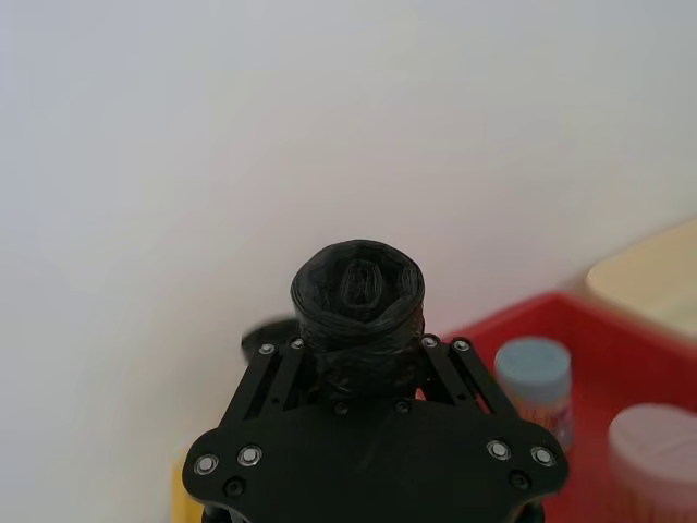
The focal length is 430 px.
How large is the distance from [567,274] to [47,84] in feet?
1.44

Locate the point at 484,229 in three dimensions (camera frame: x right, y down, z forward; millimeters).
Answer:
(117, -29, 367)

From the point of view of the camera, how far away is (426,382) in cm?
14.8

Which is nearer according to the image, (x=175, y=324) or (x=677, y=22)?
(x=175, y=324)

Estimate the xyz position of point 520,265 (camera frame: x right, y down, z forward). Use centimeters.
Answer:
(15.9, 0.2, 39.3)

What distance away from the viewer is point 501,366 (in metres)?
0.31

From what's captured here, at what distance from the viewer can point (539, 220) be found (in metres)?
0.39

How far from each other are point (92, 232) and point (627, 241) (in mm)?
486

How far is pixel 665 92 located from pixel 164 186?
0.46 m

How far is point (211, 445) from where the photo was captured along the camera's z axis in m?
0.11

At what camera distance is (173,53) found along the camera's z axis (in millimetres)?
253

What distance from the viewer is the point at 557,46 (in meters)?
0.35

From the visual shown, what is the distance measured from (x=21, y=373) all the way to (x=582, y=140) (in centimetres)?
46.4

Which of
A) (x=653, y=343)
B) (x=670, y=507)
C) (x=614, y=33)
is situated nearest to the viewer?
(x=670, y=507)

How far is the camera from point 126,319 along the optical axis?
0.27 meters

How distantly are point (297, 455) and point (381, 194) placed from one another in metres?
0.24

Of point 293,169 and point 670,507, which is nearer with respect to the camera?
point 670,507

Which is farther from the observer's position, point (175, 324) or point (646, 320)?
point (646, 320)

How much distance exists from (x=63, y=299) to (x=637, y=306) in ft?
1.64

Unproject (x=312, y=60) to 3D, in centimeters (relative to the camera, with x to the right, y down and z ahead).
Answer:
(-2.3, -13.3, 28.1)

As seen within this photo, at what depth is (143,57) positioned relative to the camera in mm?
248

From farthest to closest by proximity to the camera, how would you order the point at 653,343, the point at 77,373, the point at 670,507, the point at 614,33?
the point at 614,33, the point at 653,343, the point at 77,373, the point at 670,507

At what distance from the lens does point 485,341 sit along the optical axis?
376mm
